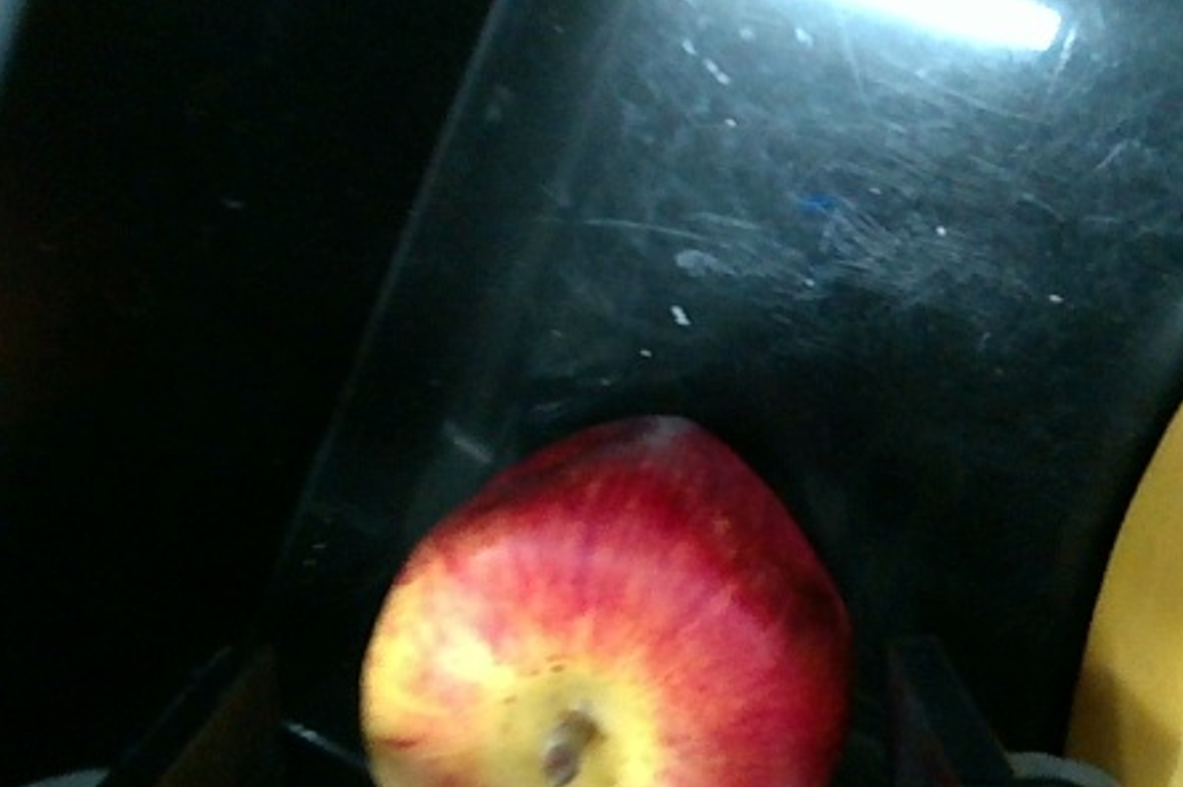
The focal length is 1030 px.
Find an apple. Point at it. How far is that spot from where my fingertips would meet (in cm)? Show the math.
Where the fingertips would meet: at (589, 664), depth ≈ 16.4 cm
Apple: at (607, 668), depth ≈ 13.2 cm
Forward = object depth - fingertip depth = 13.2 - 16.4 = -3.2 cm
Right of the fingertips ≈ 0.4 cm
Down from the fingertips ≈ -1.2 cm
Distance = sqrt(forward^2 + right^2 + down^2) = sqrt((-3.2)^2 + 0.4^2 + (-1.2)^2) = 3.4 cm
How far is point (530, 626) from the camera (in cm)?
13.4
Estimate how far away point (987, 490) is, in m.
0.185
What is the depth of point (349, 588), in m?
0.206
